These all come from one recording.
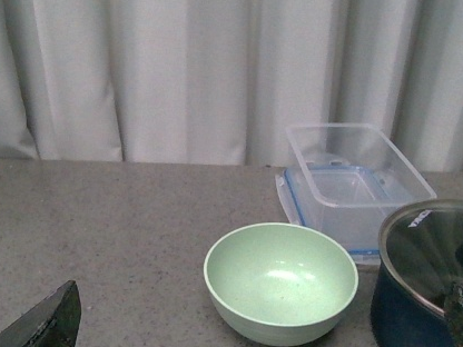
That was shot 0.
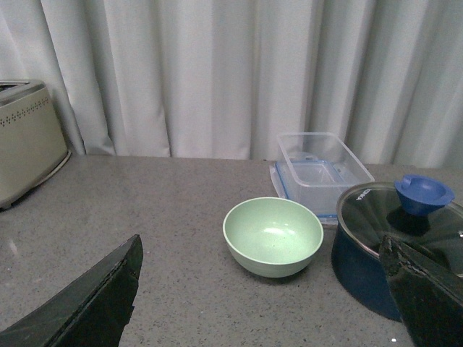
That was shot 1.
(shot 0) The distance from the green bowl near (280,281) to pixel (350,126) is 0.317 metres.
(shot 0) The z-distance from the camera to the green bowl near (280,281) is 0.449 metres.
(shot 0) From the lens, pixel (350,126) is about 0.675 metres away.
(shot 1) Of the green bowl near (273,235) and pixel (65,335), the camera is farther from the green bowl near (273,235).
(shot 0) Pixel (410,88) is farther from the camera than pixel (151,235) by 0.144 metres.
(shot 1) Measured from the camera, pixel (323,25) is 0.578 metres away.
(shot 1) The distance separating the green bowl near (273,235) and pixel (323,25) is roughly 0.435 metres.
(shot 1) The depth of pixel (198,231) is 0.477 metres.
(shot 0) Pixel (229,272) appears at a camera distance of 0.430 metres.
